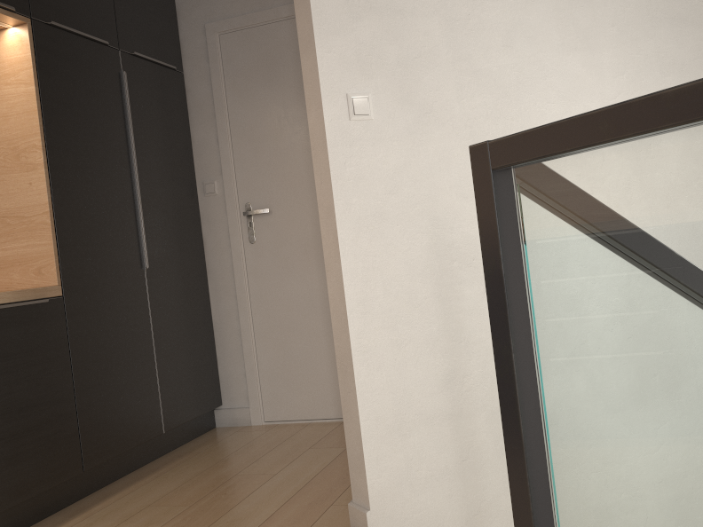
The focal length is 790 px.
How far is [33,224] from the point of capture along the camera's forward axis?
119 inches

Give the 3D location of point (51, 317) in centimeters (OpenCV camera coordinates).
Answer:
(-114, 20, 295)

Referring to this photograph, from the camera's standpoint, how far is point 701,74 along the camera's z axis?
3016 mm

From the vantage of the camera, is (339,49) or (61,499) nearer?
(339,49)

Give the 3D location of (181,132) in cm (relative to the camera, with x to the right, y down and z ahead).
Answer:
(-89, -68, 407)

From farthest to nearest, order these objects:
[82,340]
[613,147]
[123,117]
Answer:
1. [123,117]
2. [82,340]
3. [613,147]

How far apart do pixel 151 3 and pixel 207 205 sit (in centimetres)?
106

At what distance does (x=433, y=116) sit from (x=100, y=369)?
174 centimetres

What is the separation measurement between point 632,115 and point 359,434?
57.9 inches

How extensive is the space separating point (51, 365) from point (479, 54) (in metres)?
1.91

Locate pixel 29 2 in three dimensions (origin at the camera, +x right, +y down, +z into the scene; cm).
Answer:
(-126, -102, 302)

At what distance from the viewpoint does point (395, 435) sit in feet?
7.67

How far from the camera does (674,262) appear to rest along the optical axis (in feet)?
3.43

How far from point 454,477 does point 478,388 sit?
28cm

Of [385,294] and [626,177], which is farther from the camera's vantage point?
[385,294]

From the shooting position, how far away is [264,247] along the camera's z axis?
4.08 meters

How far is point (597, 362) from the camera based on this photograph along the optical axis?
1.19 m

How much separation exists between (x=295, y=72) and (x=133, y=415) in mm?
1856

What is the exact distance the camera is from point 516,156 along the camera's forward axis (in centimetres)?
126

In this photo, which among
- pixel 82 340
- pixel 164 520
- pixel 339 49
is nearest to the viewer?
pixel 339 49

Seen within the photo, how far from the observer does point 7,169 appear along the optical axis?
306cm

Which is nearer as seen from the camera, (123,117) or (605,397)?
(605,397)

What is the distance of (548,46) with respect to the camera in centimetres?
268
